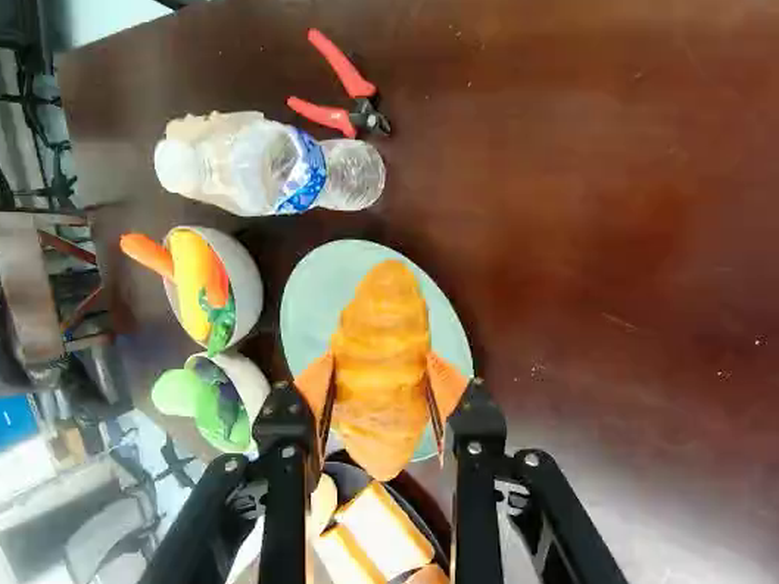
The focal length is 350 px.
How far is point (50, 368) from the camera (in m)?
2.215
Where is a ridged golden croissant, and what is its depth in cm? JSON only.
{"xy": [382, 339], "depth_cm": 17.3}
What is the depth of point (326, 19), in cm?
31.8
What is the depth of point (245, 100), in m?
0.398
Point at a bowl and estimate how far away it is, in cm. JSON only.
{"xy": [240, 268], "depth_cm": 41.9}
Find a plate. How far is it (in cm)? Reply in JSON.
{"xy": [326, 277], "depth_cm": 38.6}
